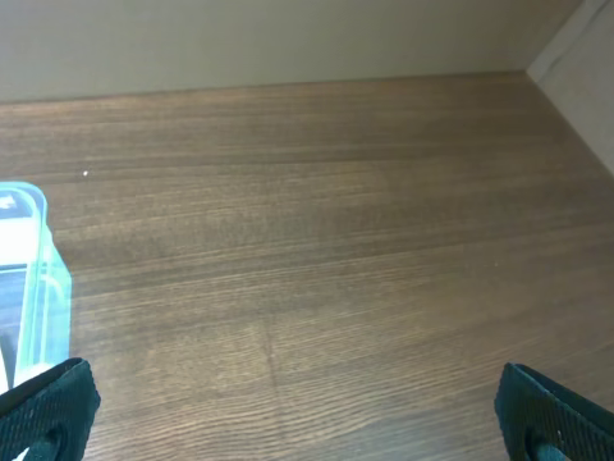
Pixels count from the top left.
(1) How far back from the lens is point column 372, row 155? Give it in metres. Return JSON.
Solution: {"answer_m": 0.476}
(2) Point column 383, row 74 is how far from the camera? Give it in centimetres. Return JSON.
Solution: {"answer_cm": 55.1}
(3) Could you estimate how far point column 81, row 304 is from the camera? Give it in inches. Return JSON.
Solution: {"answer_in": 12.8}
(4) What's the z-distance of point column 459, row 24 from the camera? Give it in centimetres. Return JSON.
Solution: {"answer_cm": 51.8}
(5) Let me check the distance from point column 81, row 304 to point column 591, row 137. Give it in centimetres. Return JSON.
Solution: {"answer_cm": 63.3}
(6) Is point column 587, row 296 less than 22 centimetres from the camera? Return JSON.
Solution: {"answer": false}
